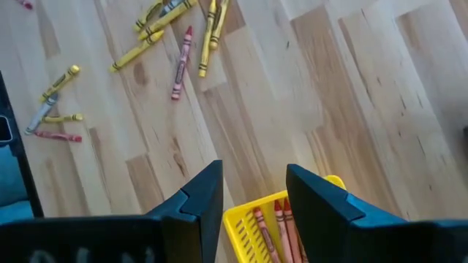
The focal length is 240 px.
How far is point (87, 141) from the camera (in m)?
0.34
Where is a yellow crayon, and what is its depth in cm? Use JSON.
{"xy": [74, 69], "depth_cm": 34.0}
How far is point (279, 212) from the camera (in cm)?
25.9
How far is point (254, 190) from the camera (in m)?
0.27
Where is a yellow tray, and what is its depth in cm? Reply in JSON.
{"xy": [239, 221], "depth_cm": 23.8}
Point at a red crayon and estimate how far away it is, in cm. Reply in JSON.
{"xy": [187, 39], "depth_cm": 28.8}
